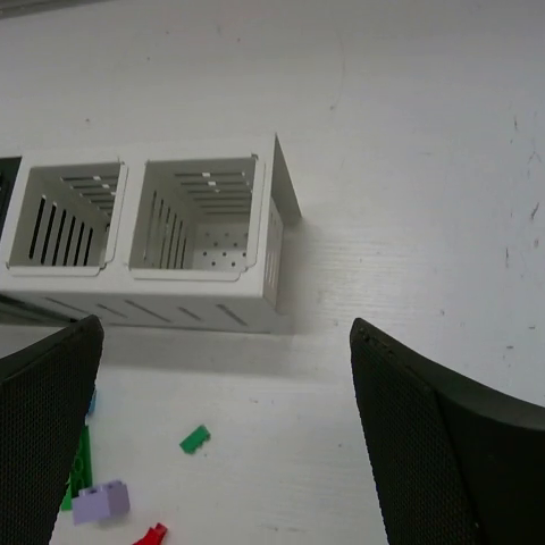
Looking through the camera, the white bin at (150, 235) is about 0.30 metres away.
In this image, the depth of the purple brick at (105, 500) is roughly 0.34 metres.
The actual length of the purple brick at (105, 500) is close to 0.04 metres.
